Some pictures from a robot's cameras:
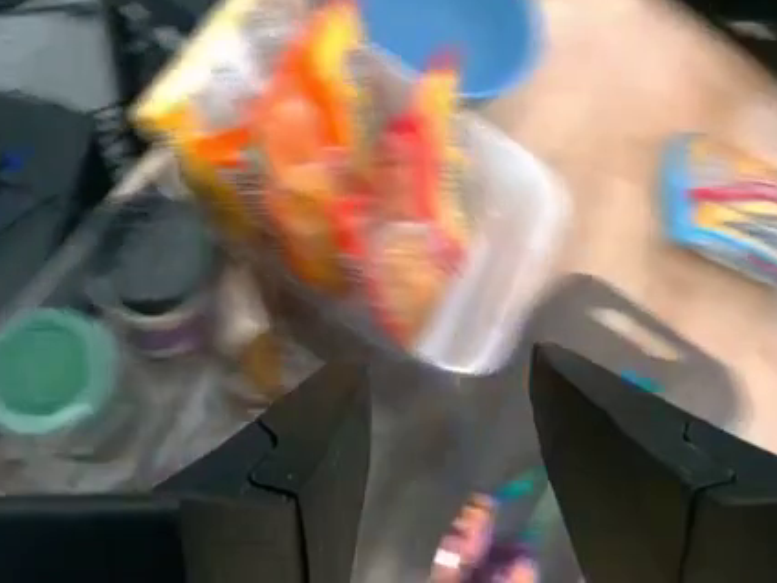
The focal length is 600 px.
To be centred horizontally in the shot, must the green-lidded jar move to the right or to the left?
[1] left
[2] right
[2] right
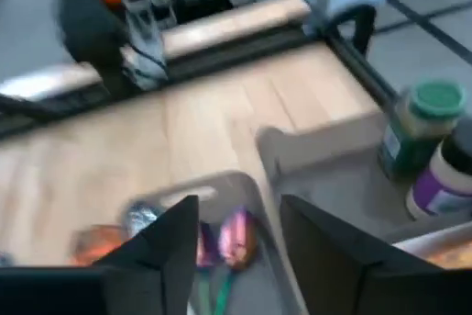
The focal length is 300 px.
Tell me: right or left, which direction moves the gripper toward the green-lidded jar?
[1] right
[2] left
[1] right
